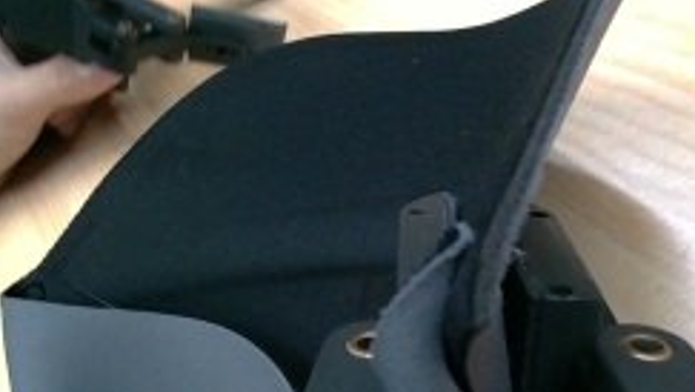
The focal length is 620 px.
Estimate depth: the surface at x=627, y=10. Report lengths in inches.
The camera is 8.8 in from the surface at x=627, y=10.

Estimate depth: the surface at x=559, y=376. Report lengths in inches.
Close to 3.0 in.

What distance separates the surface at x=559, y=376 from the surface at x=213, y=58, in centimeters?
About 23.4 cm.

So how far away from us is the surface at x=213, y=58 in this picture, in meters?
0.278 m from the camera.

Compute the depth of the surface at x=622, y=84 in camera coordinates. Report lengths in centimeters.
Its depth is about 20.3 cm.

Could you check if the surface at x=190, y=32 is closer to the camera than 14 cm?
No.

